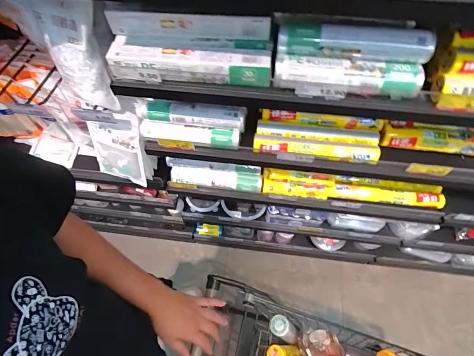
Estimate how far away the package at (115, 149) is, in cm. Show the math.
Endpoints: (114, 112), (135, 183)
Real size ≈ 21.0 cm
Size in pixels = √((135 - 114)² + (183 - 112)²) = 74 px
Focal length ≈ 290 px
Depth = focal length × real size / size in pixels = 290 × 21.0 / 74 = 82.3 cm
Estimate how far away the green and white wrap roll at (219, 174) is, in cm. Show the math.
Endpoints: (170, 170), (262, 180)
Real size ≈ 30.1 cm
Size in pixels = √((262 - 170)² + (180 - 170)²) = 93 px
Depth = focal length × real size / size in pixels = 290 × 30.1 / 93 = 93.9 cm
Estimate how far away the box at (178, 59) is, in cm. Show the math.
Endpoints: (105, 56), (271, 67)
Real size ≈ 32.4 cm
Size in pixels = √((271 - 105)² + (67 - 56)²) = 166 px
Depth = focal length × real size / size in pixels = 290 × 32.4 / 166 = 56.6 cm
